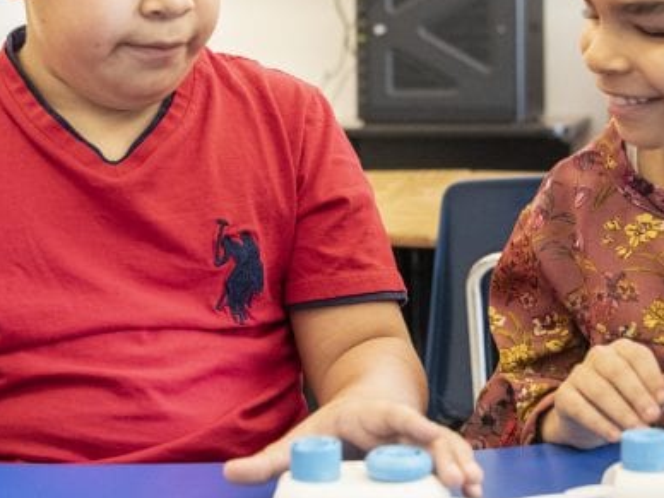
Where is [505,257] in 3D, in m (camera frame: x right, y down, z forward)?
(0.15, 0.01, 1.42)

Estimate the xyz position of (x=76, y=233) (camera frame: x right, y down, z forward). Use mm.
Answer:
(-213, -13, 1389)

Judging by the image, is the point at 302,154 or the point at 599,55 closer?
the point at 599,55

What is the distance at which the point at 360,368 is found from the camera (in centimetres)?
137

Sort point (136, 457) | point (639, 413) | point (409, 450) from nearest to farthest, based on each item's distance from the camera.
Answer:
1. point (409, 450)
2. point (639, 413)
3. point (136, 457)

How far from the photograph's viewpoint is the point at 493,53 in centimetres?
415

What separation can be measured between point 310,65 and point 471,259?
2806 millimetres

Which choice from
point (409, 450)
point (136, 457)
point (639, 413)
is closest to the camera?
point (409, 450)

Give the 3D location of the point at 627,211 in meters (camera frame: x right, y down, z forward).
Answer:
(0.24, -0.03, 1.34)

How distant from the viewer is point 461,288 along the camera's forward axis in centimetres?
215

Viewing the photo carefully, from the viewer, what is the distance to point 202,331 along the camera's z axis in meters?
1.39

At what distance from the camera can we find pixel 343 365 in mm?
1390

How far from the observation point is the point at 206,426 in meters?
1.34

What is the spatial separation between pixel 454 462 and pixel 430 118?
3.30m

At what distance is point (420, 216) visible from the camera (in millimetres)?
2670

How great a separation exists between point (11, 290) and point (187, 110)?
23 centimetres

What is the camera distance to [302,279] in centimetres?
145

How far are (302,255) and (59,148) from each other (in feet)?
0.75

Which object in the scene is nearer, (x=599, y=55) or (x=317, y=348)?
(x=599, y=55)

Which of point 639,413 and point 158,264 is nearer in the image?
point 639,413

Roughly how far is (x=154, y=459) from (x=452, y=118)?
298cm

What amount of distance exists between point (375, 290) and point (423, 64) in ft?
9.25

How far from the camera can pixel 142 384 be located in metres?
1.34
